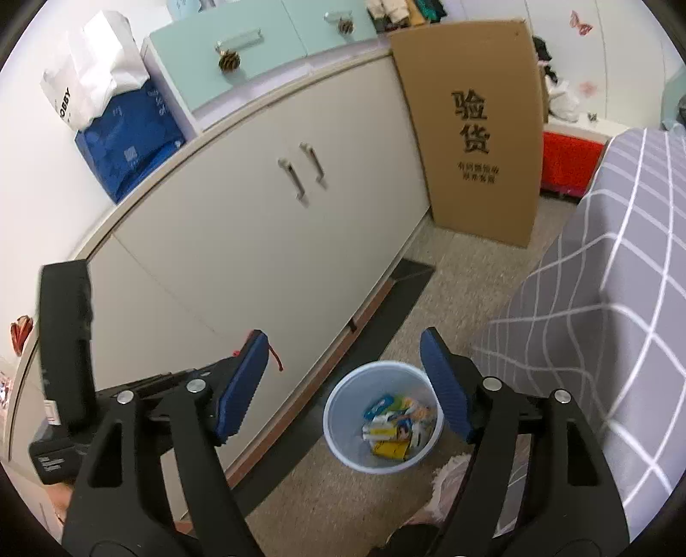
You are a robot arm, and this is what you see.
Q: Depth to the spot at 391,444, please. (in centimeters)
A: ~57.7 centimeters
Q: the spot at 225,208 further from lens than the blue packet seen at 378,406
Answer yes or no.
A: No
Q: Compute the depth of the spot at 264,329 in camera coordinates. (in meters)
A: ~0.610 meters
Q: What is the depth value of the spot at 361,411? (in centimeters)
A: ~62.8 centimeters
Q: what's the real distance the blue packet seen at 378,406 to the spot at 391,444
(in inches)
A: ~4.7 inches
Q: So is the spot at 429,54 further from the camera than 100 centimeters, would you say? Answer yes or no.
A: No
